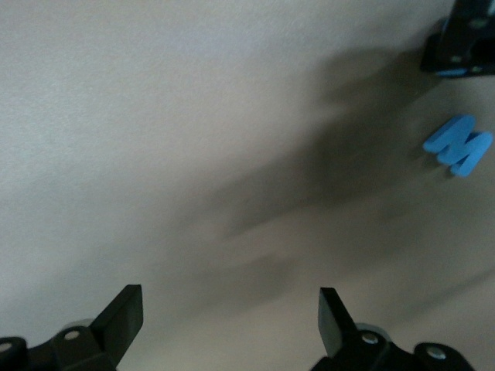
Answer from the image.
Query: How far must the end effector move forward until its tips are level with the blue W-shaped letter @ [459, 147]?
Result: The blue W-shaped letter @ [459, 147] lies ahead of the gripper tips, along the gripper axis, by 4.4 cm.
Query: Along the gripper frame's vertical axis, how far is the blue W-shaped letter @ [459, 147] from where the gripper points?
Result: In the tool frame, the vertical correction needed to align with the blue W-shaped letter @ [459, 147] is 8.7 cm up.
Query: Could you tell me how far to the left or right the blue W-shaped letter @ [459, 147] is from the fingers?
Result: Laterally, the blue W-shaped letter @ [459, 147] lies away from the gripper tips by 15.2 cm to the right.
